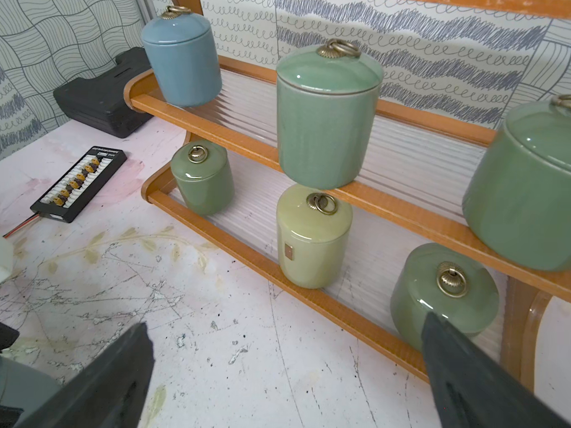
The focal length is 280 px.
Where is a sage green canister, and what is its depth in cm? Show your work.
Position in the image: (201, 167)
Opposite edges: (191, 142), (218, 210)
Apparent span = sqrt((218 - 191)^2 + (210 - 142)^2) = 73 px
Physical span ≈ 9.5 cm
Distance = focal length * physical span / apparent span = 280 * 9.5 / 73 = 36.4 cm
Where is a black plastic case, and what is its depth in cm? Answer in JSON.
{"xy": [89, 99], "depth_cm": 54.9}
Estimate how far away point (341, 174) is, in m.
0.231
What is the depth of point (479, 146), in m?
0.274
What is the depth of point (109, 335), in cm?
32.3
